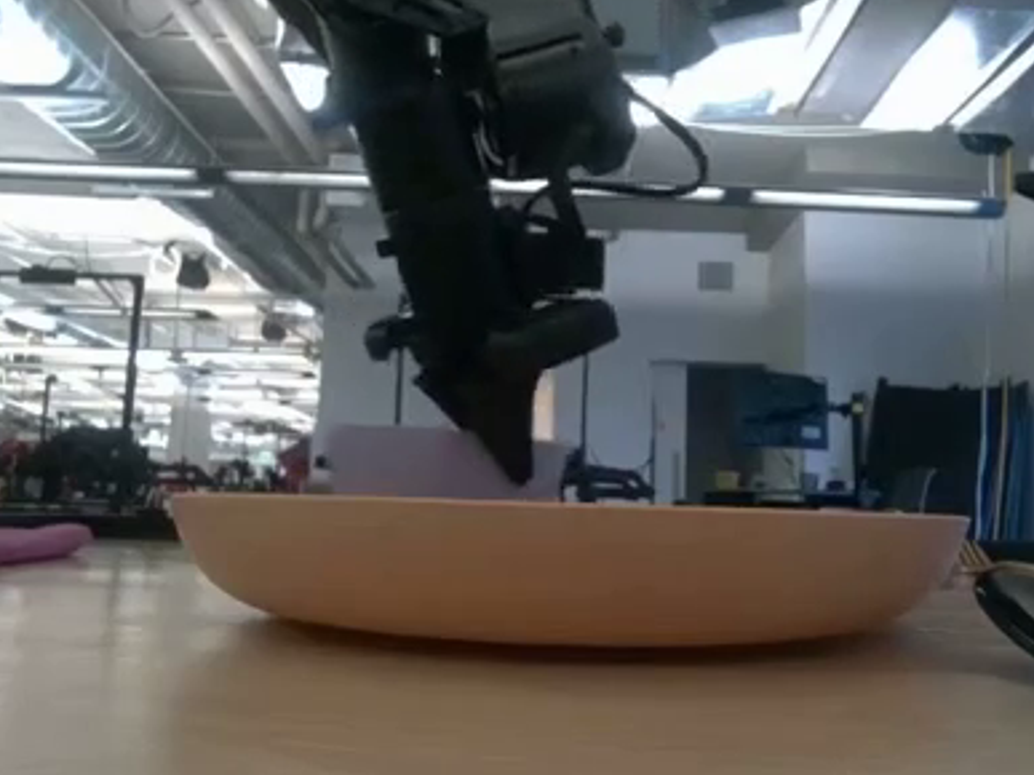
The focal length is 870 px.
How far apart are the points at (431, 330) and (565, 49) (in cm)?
15.2
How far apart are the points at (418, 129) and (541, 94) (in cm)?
6.1
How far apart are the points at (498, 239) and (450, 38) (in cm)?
9.5
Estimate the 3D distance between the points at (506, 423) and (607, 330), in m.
0.094
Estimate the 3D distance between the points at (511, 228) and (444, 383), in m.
0.089
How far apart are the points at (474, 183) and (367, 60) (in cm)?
7.9
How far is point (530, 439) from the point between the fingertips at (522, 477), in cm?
2.5
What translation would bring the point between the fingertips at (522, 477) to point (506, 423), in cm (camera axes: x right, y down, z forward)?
-0.7, -3.0, -2.6
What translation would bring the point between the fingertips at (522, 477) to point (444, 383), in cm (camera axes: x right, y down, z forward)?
-4.0, -5.1, -2.4
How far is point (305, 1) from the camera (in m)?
0.405
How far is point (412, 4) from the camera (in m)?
0.404
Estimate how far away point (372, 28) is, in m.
0.409
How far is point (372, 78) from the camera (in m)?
0.442
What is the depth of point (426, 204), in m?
0.416
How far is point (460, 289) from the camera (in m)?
0.429
